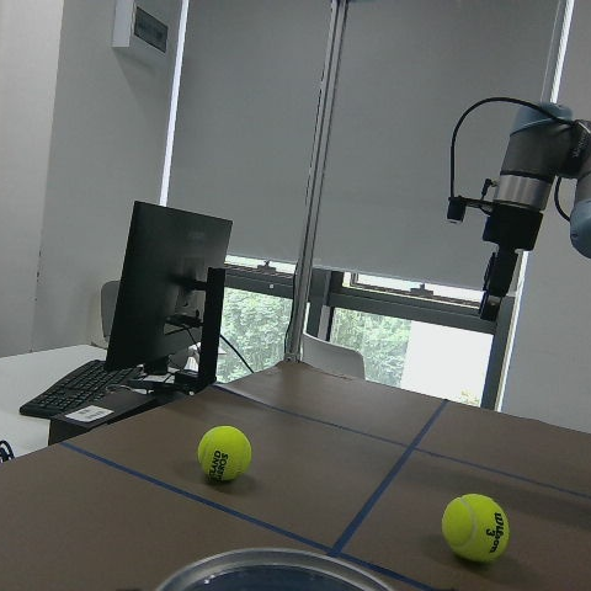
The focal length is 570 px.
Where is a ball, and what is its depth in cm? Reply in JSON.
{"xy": [474, 526], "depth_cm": 59.8}
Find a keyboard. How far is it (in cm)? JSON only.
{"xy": [80, 387], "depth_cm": 130.2}
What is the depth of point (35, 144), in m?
2.313
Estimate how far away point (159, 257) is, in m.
1.129
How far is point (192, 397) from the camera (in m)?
1.060
